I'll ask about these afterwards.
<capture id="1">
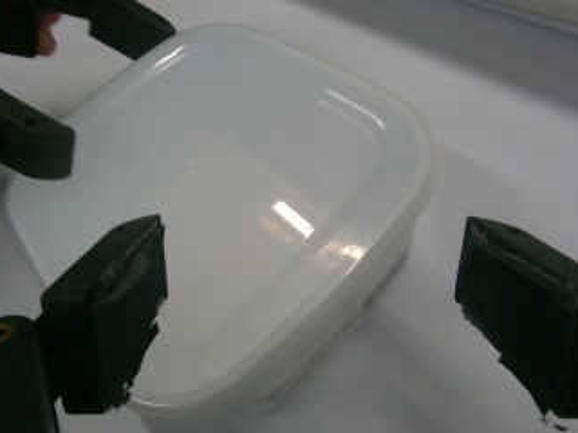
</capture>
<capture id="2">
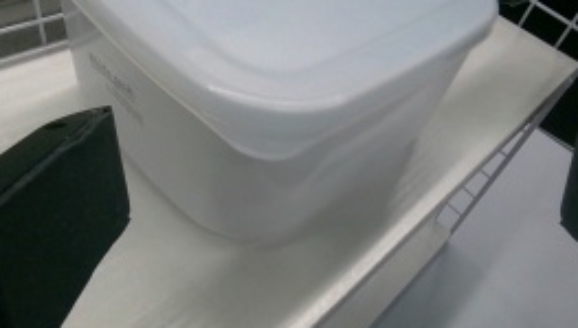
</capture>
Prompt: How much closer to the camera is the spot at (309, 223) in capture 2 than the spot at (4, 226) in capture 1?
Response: 5.4 centimeters

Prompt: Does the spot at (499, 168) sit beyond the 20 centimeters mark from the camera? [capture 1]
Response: No

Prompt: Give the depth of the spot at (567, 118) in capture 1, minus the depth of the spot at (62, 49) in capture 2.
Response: -2.7 centimeters

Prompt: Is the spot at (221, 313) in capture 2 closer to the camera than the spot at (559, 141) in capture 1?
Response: Yes

